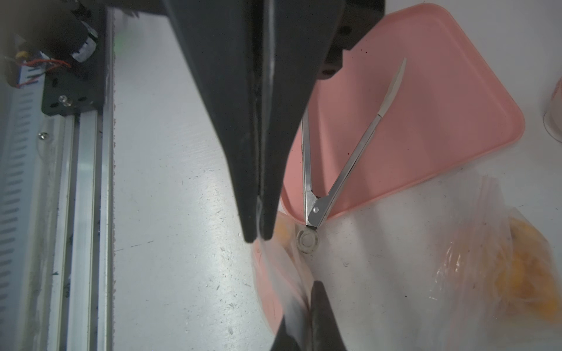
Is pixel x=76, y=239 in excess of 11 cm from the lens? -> yes
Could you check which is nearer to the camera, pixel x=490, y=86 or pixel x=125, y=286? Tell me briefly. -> Should be pixel x=125, y=286.
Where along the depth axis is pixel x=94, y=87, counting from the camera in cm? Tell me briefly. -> Roughly 26.4 cm.
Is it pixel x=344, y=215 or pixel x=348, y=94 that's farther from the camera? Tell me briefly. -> Pixel x=348, y=94 is more distant.
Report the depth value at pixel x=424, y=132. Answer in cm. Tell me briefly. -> Estimated at 25.1 cm.
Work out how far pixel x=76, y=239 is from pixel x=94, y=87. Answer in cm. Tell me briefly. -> About 18.6 cm.
